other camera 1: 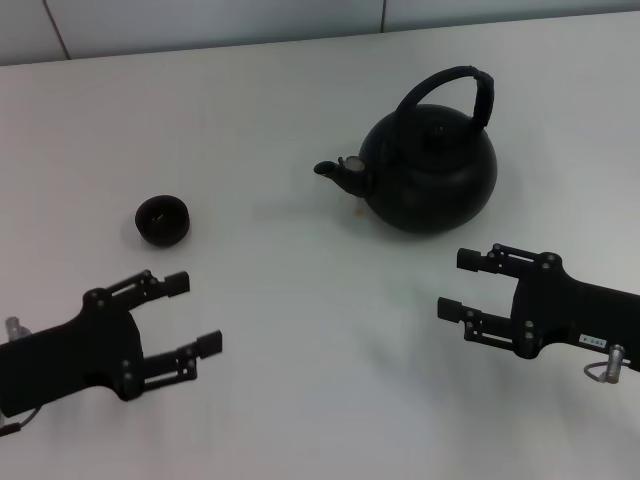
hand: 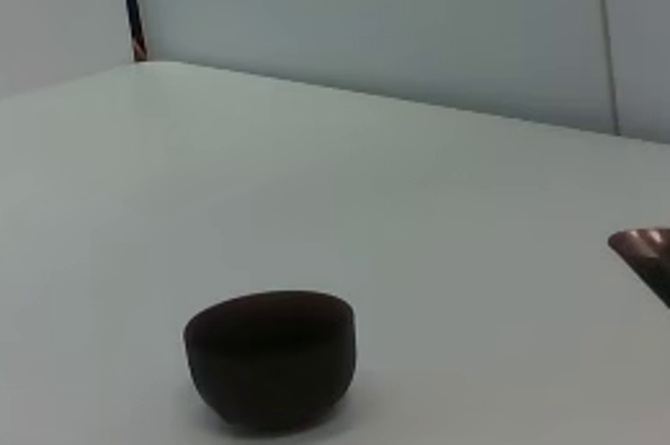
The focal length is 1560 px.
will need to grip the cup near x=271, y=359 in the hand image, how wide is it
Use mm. In reality, the cup near x=271, y=359 in the hand image is 48 mm wide.
